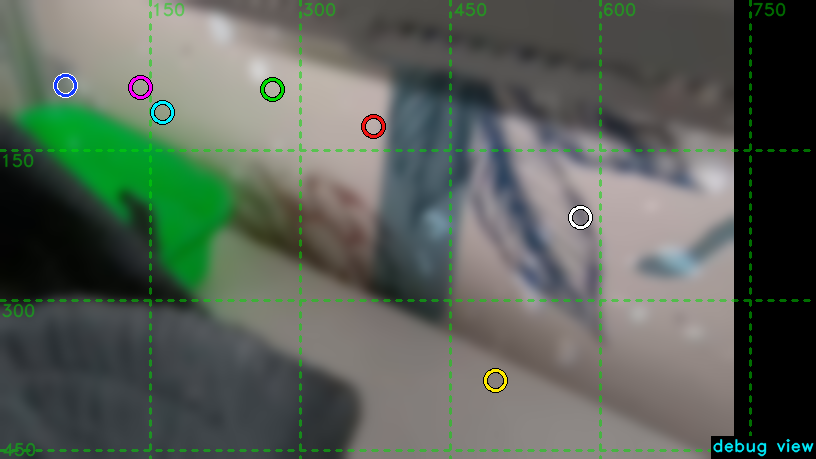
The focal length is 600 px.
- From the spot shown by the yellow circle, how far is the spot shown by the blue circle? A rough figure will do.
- About 66 centimeters apart.
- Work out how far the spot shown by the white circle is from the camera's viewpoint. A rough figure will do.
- Looks like 54 centimeters.
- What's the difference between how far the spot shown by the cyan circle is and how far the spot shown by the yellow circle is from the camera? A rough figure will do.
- It's 12 centimeters farther away.
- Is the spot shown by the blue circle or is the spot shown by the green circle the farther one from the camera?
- The spot shown by the blue circle, I'd say.
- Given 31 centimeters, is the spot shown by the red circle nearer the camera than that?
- no
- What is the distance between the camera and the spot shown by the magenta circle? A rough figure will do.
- The spot shown by the magenta circle sits about 72 centimeters away.
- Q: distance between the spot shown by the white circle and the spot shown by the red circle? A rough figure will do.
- Approximately 19 centimeters.
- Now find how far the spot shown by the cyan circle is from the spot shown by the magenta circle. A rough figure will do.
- That's roughly 4 centimeters.
